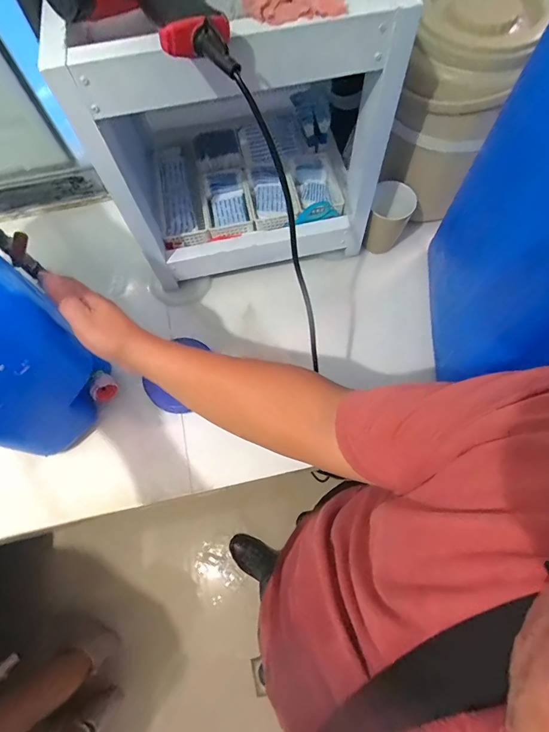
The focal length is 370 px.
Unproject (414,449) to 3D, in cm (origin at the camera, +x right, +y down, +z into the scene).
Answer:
(10.7, 6.3, 28.0)

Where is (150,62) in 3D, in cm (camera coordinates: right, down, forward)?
(-12.1, -29.6, 36.0)

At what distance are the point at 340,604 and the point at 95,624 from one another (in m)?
1.282

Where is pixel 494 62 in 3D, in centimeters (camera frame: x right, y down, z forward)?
(28.2, -38.9, 47.3)

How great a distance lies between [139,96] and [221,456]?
0.461m

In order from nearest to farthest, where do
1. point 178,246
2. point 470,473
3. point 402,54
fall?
point 470,473
point 402,54
point 178,246

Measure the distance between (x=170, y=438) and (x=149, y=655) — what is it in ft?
3.620

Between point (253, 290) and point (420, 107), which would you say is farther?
point (253, 290)

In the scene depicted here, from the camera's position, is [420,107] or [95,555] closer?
[420,107]

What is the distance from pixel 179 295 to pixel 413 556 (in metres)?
0.552

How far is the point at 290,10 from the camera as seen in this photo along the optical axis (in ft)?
1.111

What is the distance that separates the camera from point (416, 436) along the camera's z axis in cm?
27.9

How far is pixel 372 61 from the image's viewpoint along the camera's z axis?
1.226 ft

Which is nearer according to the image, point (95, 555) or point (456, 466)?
point (456, 466)

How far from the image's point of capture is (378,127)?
46.0 cm

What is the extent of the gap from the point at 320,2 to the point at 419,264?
0.426m

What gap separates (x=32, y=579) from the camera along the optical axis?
115.0 centimetres

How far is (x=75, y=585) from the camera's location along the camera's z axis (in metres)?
1.235

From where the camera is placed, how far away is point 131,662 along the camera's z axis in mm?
1210

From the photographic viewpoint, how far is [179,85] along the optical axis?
37.5 cm

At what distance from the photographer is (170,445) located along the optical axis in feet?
1.903

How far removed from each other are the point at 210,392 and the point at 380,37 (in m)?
0.385

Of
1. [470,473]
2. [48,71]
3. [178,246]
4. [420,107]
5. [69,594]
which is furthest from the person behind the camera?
[69,594]
